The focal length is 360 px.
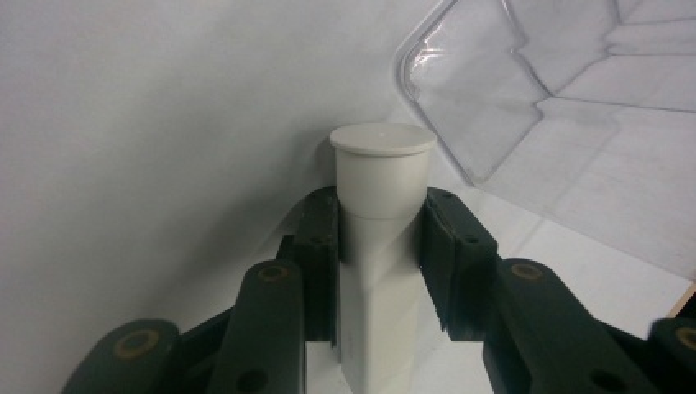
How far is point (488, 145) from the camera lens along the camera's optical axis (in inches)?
5.07

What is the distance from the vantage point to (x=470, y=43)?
0.112 metres

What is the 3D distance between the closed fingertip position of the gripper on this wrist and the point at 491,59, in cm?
6.7

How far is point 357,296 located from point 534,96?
10.0cm

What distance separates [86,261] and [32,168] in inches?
0.96

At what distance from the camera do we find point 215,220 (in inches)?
3.78

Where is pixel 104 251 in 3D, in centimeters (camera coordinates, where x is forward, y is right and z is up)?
(8.7, -5.9, -1.3)

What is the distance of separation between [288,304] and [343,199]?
32 millimetres

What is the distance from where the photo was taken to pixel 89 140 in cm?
7.8

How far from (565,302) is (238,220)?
0.078 meters

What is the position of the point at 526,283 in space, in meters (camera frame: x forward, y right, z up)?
(0.068, 0.034, -0.016)

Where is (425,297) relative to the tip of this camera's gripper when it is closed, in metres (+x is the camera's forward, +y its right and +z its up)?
(0.021, 0.021, -0.029)

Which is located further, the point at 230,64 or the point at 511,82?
the point at 511,82

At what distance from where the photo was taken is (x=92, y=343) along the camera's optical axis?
0.304 ft

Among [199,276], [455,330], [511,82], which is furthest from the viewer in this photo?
[511,82]

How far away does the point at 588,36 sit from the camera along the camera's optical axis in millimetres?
136

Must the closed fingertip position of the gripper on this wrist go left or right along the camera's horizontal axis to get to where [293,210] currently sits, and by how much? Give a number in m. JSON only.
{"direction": "left", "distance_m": 0.025}

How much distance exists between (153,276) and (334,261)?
2.06 inches

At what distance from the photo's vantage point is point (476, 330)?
79 mm

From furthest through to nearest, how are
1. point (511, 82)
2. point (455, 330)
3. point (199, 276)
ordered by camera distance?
point (511, 82)
point (199, 276)
point (455, 330)

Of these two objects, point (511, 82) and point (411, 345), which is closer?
point (411, 345)

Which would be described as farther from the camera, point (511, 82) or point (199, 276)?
point (511, 82)

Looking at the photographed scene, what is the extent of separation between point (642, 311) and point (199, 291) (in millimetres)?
287

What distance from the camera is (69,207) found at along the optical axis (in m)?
0.080

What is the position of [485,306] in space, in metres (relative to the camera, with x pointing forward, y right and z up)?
(0.077, 0.030, -0.023)

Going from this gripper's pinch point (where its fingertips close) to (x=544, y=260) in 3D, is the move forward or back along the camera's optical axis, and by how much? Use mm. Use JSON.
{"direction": "forward", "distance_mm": 58}

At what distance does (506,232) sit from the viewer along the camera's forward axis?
5.96 inches
